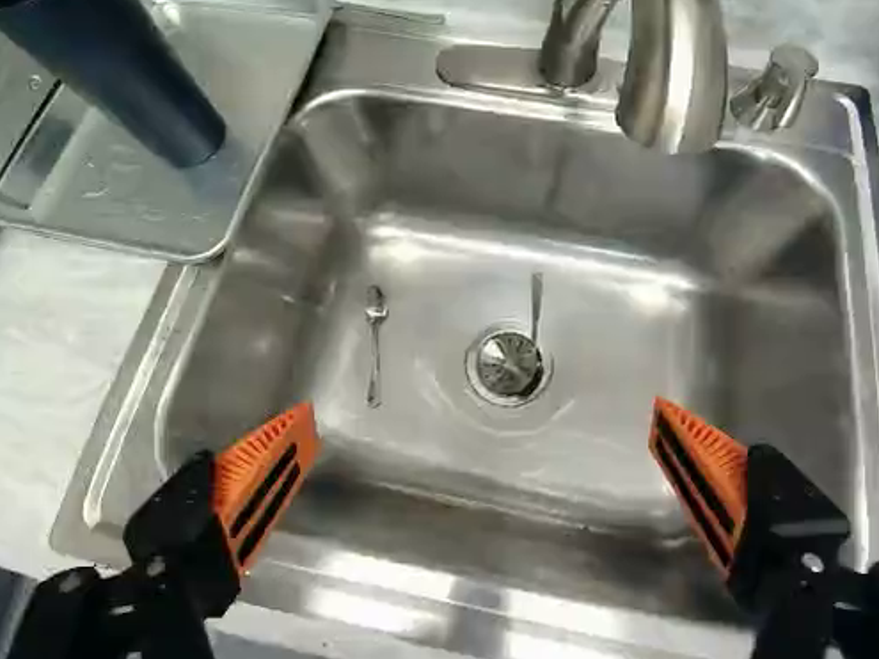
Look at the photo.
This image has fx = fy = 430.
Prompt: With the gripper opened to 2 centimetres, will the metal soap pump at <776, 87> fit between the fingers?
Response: No.

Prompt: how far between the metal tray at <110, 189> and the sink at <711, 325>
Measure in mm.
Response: 659 millimetres.

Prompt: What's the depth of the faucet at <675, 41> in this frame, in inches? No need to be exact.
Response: 7 inches.

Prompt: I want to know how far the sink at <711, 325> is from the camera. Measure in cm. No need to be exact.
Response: 53 centimetres.

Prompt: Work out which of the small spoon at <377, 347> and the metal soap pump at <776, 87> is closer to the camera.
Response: The metal soap pump.

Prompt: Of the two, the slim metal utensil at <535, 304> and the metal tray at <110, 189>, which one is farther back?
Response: The slim metal utensil.

